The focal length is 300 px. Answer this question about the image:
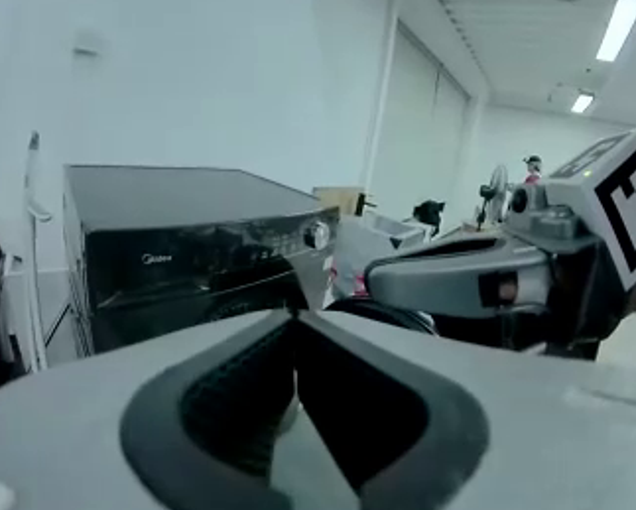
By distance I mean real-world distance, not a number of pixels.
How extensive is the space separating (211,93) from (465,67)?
155.65 inches

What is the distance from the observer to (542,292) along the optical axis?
0.157 meters

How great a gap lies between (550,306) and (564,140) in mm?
5866

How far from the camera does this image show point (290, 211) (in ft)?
2.071

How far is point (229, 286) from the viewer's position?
0.558 meters

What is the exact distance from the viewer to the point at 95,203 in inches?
17.09

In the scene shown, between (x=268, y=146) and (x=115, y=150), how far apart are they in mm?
759

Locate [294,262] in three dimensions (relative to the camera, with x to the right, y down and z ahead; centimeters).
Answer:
(-5.3, 1.9, 68.5)

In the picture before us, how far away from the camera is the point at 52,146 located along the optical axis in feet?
2.348

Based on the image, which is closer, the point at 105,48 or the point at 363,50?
the point at 105,48

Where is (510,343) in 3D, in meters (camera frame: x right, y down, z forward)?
(0.128, 0.066, 0.191)

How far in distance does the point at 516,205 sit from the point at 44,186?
120.6 centimetres

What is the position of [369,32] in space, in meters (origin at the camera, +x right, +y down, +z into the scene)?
(0.395, -1.512, 1.661)

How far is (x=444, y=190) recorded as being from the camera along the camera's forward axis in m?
4.658

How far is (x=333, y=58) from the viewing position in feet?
4.943

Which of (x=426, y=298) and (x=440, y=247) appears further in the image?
(x=440, y=247)

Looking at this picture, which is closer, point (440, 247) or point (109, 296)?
point (440, 247)

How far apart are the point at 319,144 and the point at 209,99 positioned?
811mm

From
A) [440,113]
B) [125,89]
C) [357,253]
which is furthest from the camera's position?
[440,113]

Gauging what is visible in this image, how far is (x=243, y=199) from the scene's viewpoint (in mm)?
658

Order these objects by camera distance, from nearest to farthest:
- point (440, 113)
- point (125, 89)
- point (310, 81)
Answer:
point (125, 89), point (310, 81), point (440, 113)

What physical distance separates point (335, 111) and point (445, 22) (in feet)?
6.589

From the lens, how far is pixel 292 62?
1.296 metres
